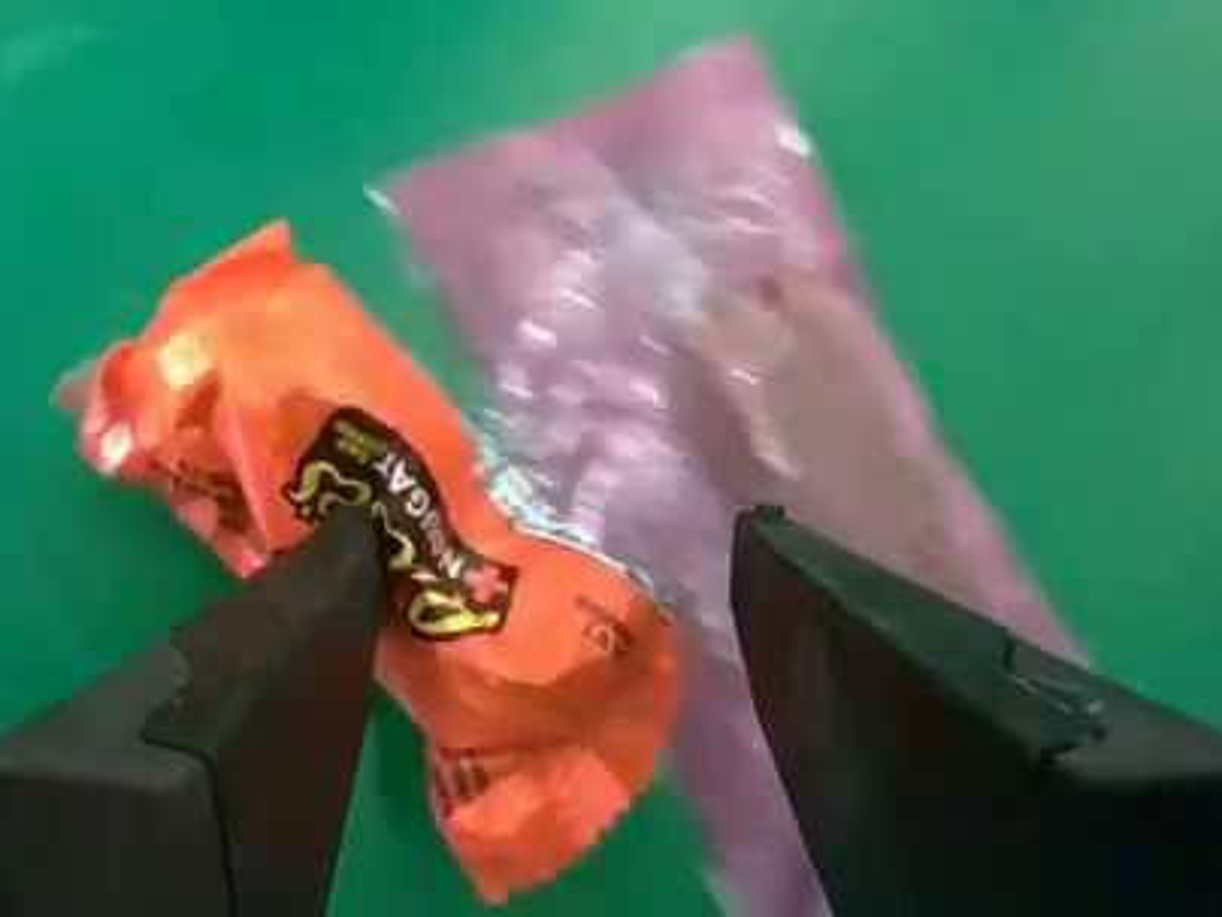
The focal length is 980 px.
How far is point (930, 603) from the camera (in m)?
0.08
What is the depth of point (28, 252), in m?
0.12
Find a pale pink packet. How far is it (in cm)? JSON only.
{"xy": [630, 249], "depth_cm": 14.3}
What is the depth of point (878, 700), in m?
0.07
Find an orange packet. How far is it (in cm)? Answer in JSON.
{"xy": [267, 413], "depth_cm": 10.4}
